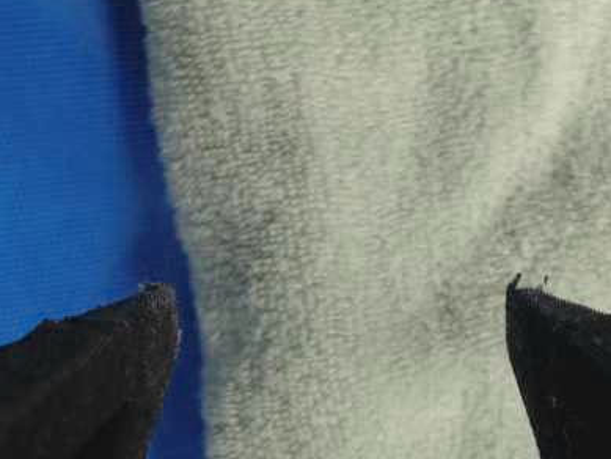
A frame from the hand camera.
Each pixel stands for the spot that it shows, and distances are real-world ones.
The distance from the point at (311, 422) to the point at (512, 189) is 7.7 centimetres.
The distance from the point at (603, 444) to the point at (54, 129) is 14.5 centimetres.
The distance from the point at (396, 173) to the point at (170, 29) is 6.1 centimetres.
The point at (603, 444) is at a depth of 12.2 centimetres.
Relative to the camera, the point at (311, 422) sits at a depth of 22.6 centimetres.
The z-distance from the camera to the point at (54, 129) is 22.2 centimetres.
